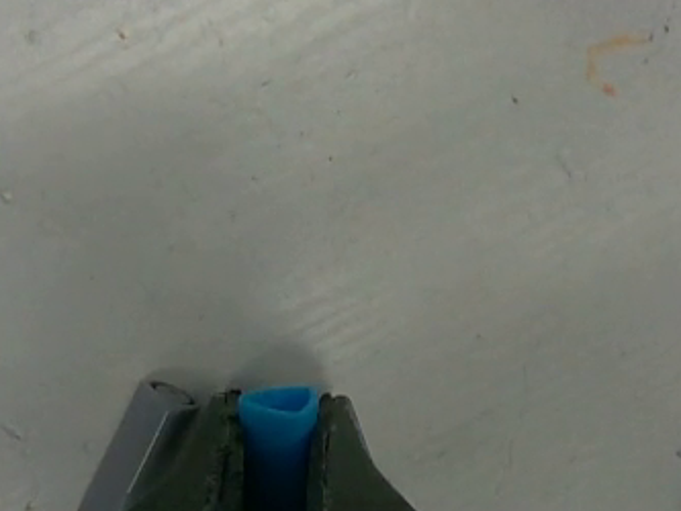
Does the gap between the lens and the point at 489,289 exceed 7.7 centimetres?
yep
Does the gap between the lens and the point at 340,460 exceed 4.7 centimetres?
yep
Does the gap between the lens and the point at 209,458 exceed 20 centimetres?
nope
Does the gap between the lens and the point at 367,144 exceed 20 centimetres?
nope
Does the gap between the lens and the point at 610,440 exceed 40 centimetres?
nope
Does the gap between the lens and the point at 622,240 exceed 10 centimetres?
yep
